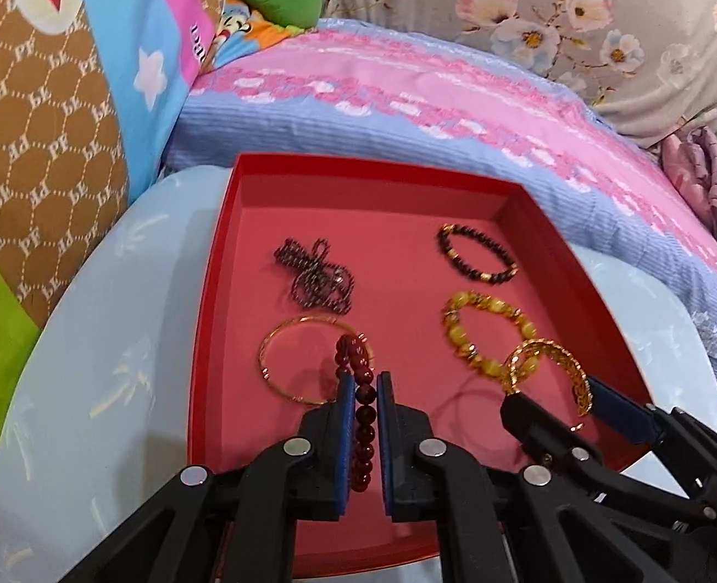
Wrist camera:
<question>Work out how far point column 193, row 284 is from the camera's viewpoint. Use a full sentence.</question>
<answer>In this image, the depth of point column 193, row 284 is roughly 19.6cm.</answer>
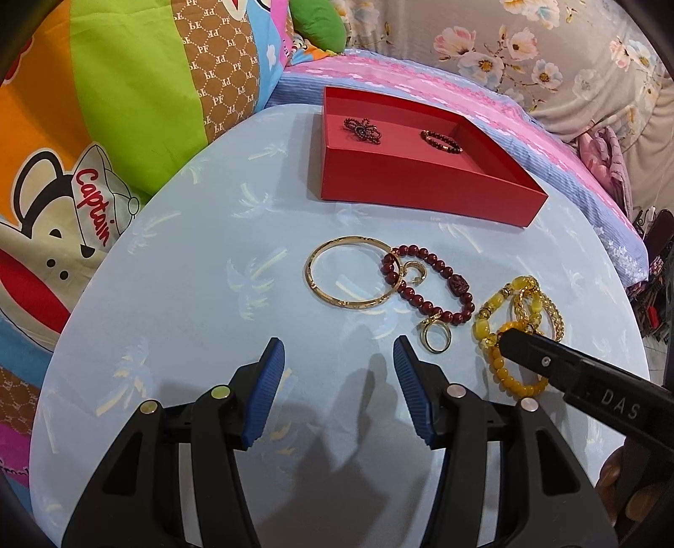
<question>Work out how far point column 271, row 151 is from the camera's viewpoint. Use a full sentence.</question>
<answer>In this image, the depth of point column 271, row 151 is roughly 25.3cm.</answer>
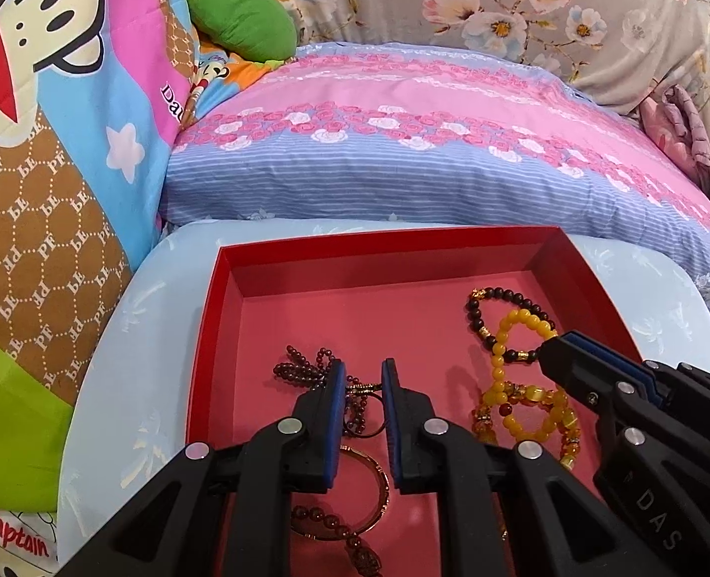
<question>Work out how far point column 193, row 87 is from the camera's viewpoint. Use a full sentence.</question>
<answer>In this image, the depth of point column 193, row 87 is roughly 35.3cm.</answer>
